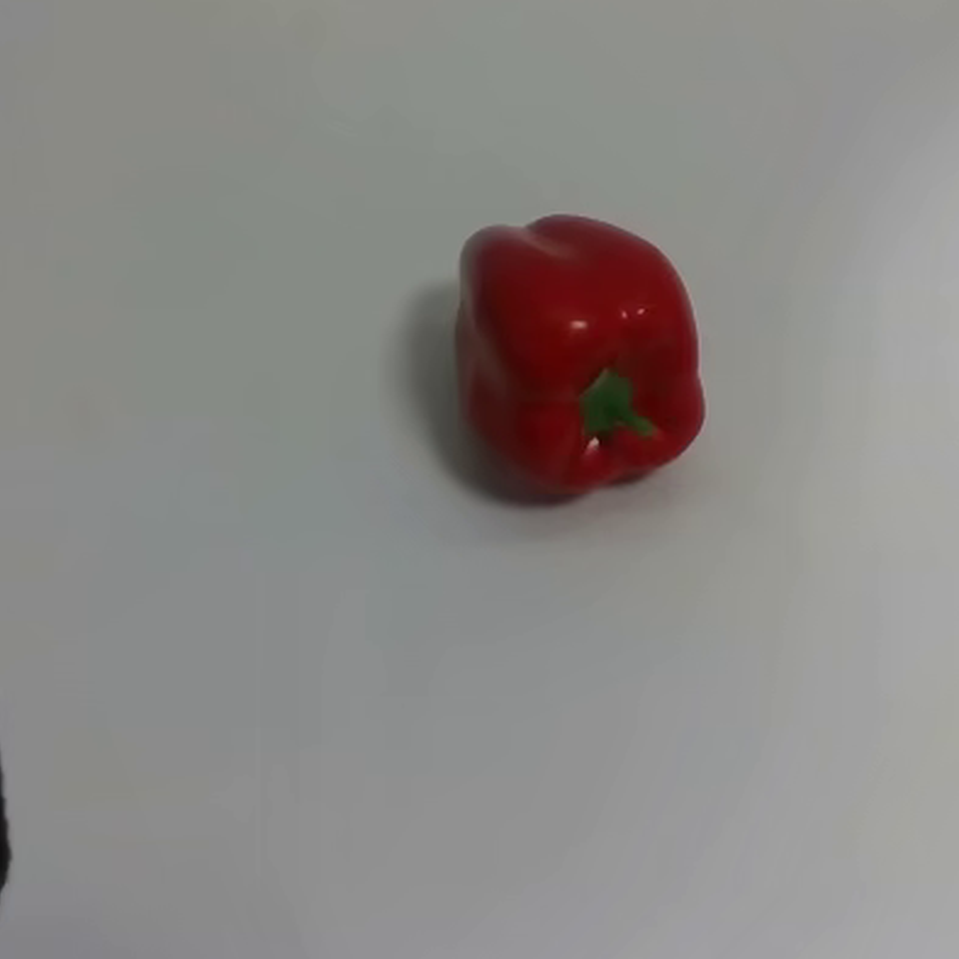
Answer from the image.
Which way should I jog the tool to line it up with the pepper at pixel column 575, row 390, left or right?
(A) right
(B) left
(A) right
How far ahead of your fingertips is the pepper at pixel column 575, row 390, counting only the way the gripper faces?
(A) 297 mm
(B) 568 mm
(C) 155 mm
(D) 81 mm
(A) 297 mm
